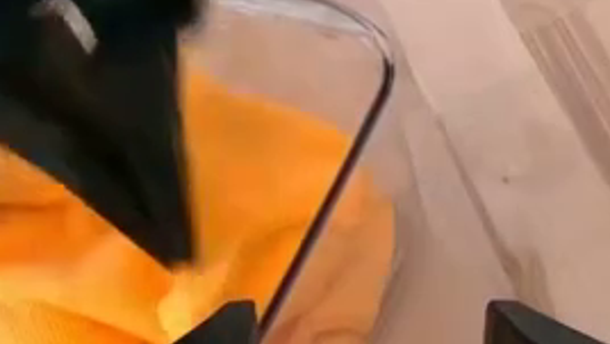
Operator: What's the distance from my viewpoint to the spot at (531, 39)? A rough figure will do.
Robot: It's 32 centimetres away.
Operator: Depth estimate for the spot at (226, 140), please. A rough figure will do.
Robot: 22 centimetres, roughly.
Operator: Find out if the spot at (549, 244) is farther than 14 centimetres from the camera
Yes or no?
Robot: Yes.
